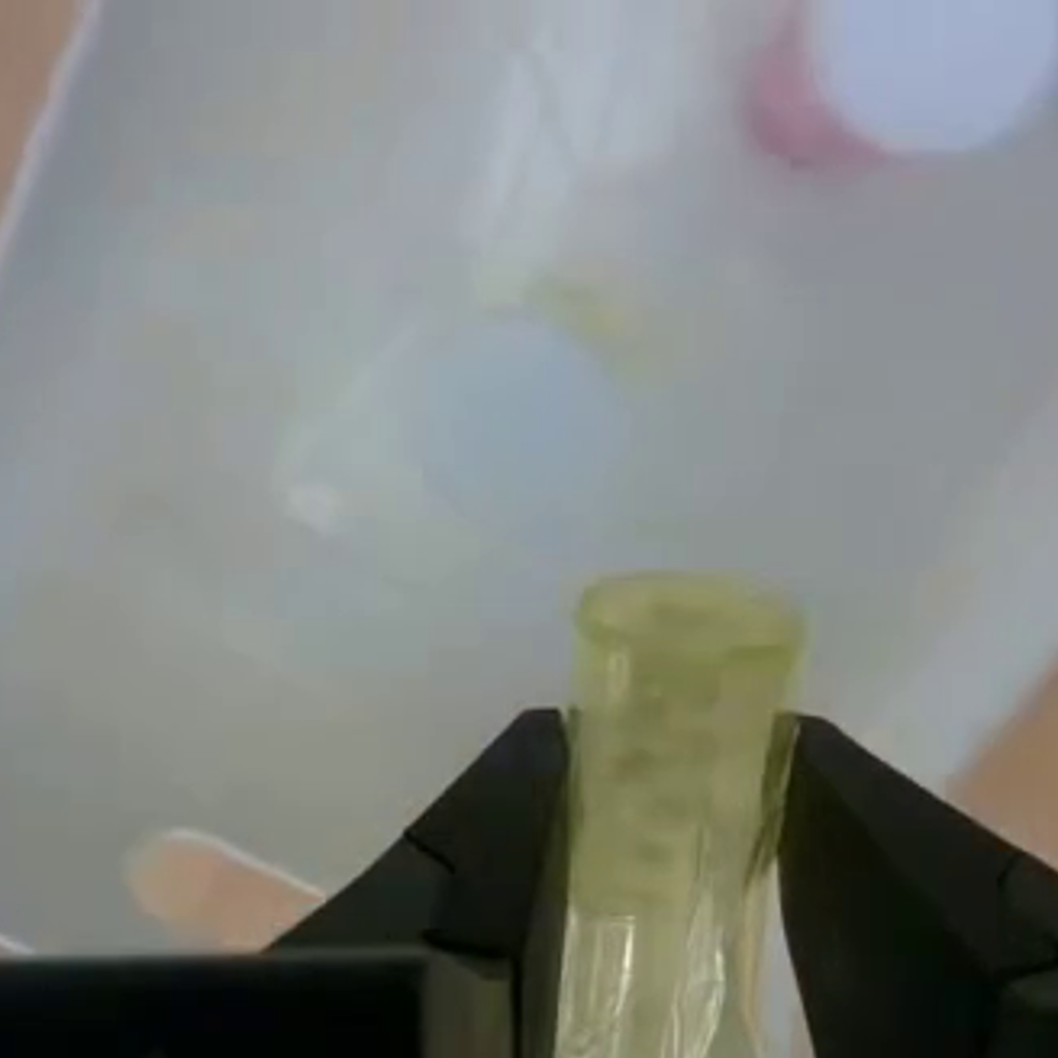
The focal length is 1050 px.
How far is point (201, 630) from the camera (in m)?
0.198
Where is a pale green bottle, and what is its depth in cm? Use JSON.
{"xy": [678, 804], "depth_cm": 11.0}
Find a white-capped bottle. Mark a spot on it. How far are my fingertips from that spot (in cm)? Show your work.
Where the fingertips would meet: at (690, 773), depth ~ 11.0 cm
White-capped bottle: at (914, 66), depth ~ 16.2 cm
Forward = object depth - fingertip depth = 16.2 - 11.0 = 5.2 cm
Right of the fingertips ~ 4.0 cm
Down from the fingertips ~ -10.1 cm
Distance = sqrt(forward**2 + right**2 + down**2) = sqrt(5.2**2 + 4.0**2 + (-10.1)**2) = 12.0 cm
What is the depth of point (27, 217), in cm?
17.2
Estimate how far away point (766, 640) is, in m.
0.109
